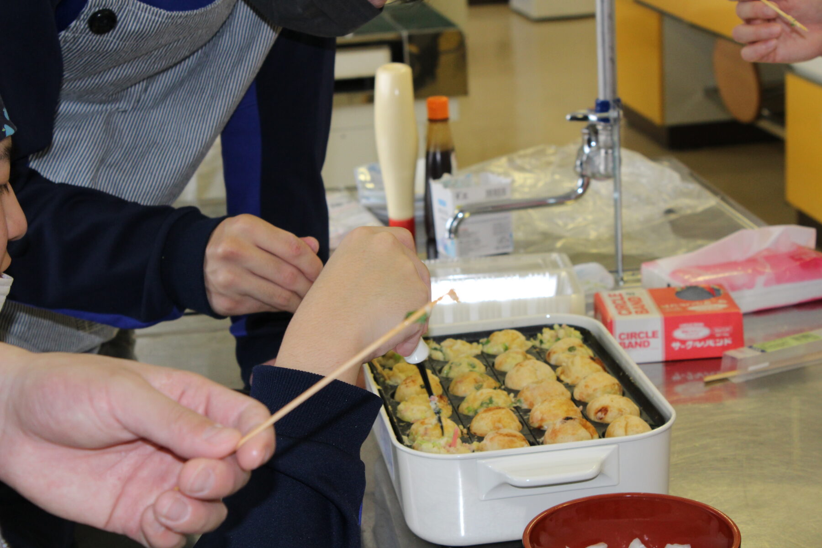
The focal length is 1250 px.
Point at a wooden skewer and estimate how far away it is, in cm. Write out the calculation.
Position in the image: (345, 366)
Edge pixels: (237, 445), (452, 289)
Apparent size = √((452 - 237)² + (445 - 289)²) = 266 px
Actual size ≈ 17.3 cm
Depth = focal length · actual size / apparent size = 1250 · 17.3 / 266 = 81.3 cm
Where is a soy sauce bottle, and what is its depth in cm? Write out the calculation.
Position in the image: (436, 161)
Edge pixels: (430, 258), (441, 95)
Apparent size = √((441 - 430)² + (258 - 95)²) = 163 px
Actual size ≈ 19.4 cm
Depth = focal length · actual size / apparent size = 1250 · 19.4 / 163 = 148.8 cm
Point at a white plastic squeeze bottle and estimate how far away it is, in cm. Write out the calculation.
Position in the image: (395, 139)
Edge pixels: (392, 62), (402, 227)
Apparent size = √((402 - 392)² + (227 - 62)²) = 165 px
Actual size ≈ 18.8 cm
Depth = focal length · actual size / apparent size = 1250 · 18.8 / 165 = 142.4 cm
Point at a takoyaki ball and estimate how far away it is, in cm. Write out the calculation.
Position in the image: (442, 446)
Edge pixels: (413, 445), (470, 447)
Apparent size = √((470 - 413)² + (447 - 445)²) = 57 px
Actual size ≈ 4.5 cm
Depth = focal length · actual size / apparent size = 1250 · 4.5 / 57 = 98.7 cm
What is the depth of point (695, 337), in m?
1.15
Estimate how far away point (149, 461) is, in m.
0.82
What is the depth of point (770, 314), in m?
1.25
